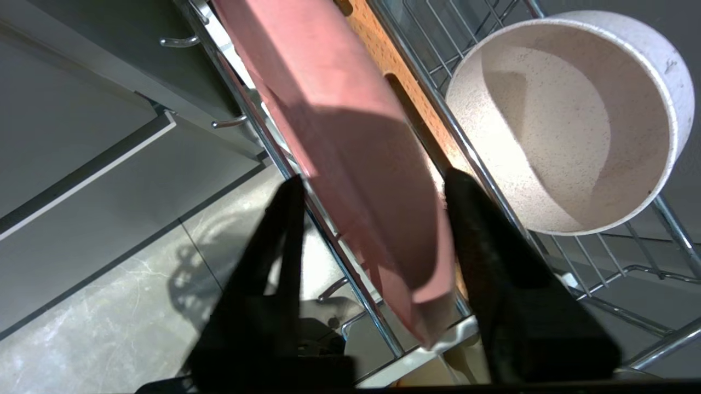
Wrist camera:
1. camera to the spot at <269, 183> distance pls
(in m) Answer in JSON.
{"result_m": 0.936}
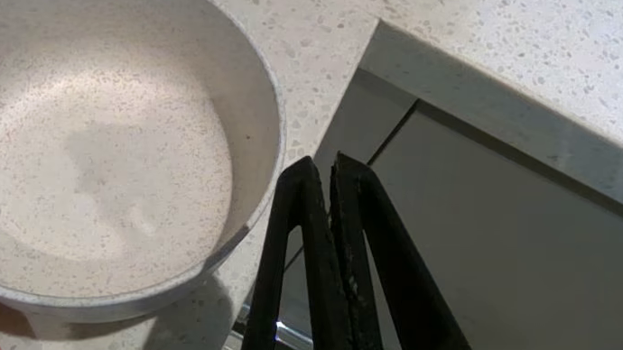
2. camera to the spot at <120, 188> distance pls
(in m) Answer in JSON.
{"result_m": 0.220}
